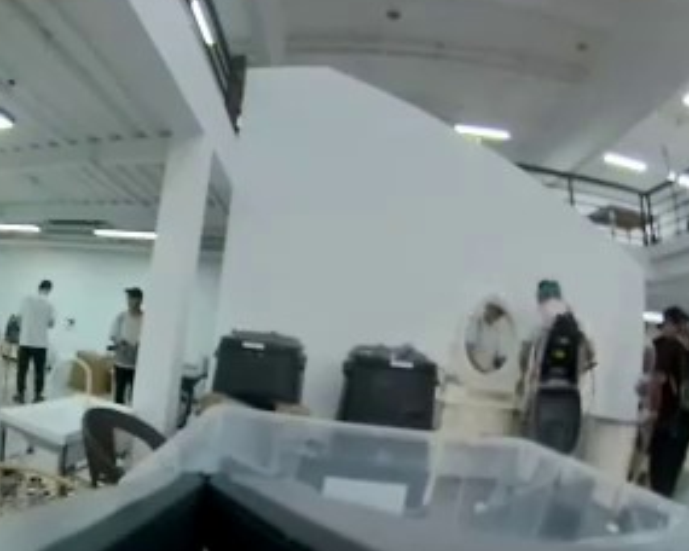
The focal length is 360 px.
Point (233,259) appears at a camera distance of 9.9ft.
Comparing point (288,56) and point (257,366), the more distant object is point (288,56).
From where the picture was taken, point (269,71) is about 11.6ft away.
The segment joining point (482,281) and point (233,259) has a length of 7.0ft.
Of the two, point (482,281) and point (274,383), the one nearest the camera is point (274,383).
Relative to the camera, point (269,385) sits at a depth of 7.1ft.
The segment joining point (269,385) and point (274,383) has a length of 0.1ft.
